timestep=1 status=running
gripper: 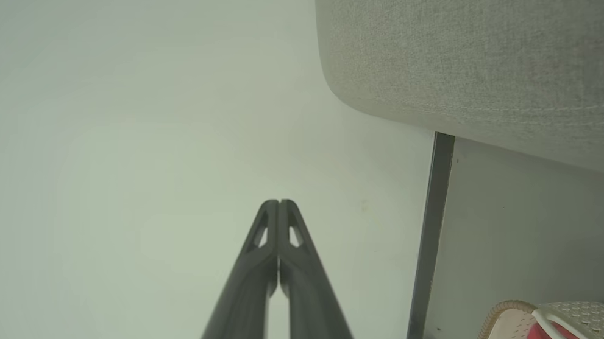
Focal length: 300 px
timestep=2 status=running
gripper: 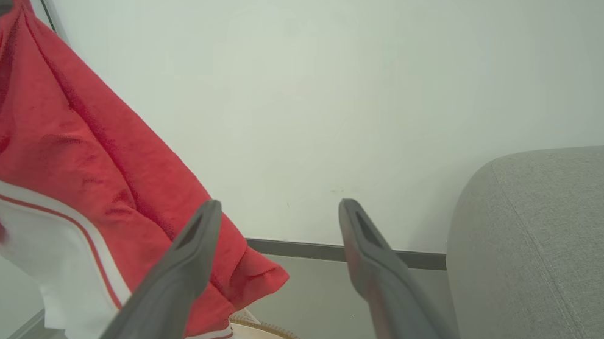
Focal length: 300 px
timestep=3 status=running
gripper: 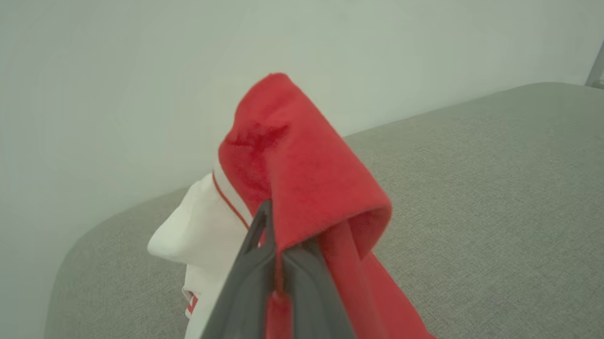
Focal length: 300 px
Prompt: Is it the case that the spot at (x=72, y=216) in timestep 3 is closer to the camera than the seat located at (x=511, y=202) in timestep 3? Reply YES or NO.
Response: NO

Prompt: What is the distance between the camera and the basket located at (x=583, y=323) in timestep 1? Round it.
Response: Approximately 13 in

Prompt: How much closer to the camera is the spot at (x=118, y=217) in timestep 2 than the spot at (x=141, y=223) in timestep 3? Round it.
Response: 5 in

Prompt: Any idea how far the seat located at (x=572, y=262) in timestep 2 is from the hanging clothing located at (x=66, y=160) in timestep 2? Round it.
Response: Approximately 16 in

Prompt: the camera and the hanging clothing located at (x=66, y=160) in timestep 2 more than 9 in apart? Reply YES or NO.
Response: NO

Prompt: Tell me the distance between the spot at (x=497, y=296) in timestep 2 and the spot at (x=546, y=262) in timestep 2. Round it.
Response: Approximately 3 in

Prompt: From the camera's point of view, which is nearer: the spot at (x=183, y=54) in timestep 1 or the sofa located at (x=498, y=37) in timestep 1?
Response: The sofa located at (x=498, y=37) in timestep 1

